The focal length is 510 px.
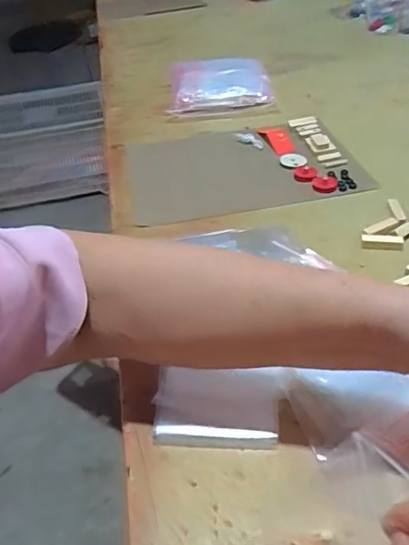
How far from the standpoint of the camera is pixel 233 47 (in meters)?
1.150

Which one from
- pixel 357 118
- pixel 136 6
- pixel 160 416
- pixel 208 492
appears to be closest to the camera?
pixel 208 492

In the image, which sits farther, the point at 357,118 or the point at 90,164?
the point at 90,164

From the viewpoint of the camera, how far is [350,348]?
30.0 cm

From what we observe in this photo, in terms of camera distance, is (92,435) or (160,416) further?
(92,435)

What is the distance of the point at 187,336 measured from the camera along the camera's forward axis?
326mm

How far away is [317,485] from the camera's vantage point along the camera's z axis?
1.109ft

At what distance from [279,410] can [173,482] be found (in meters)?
0.089

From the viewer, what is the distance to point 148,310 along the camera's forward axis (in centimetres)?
32.8

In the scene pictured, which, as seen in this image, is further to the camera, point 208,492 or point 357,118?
point 357,118

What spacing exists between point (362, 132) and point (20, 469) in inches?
41.43

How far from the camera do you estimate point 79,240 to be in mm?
347

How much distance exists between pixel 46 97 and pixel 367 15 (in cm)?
155.1

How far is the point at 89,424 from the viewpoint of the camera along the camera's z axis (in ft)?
4.213

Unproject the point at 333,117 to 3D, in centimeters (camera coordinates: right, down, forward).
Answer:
(20.9, -25.1, 79.7)

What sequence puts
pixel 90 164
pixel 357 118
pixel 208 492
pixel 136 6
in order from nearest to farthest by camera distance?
pixel 208 492, pixel 357 118, pixel 136 6, pixel 90 164

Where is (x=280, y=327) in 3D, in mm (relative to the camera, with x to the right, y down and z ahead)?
(45, 32, 306)

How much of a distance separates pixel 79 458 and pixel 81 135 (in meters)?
1.263

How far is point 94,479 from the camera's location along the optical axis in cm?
117.1

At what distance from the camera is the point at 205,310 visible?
318 mm

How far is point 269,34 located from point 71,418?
103.8 cm

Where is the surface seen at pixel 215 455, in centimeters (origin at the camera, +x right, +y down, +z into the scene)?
(0.8, 12.2, 35.9)

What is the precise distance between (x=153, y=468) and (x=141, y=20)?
1.331 metres
